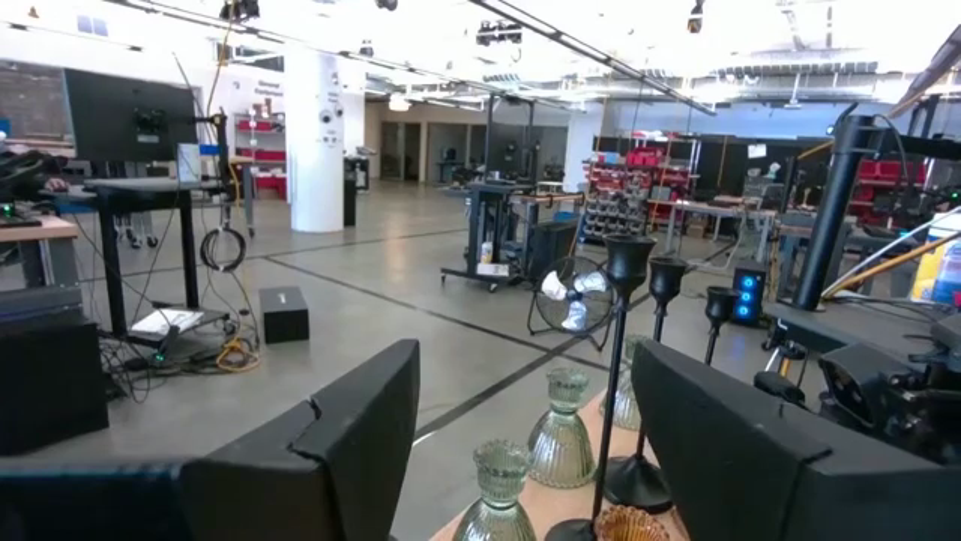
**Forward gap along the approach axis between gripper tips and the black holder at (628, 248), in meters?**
Looks like 0.180 metres.

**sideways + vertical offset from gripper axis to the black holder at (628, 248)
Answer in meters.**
Shift 0.074 metres right and 0.028 metres down.

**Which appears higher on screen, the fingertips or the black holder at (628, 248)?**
In the photo, the black holder at (628, 248) appears higher than the fingertips.

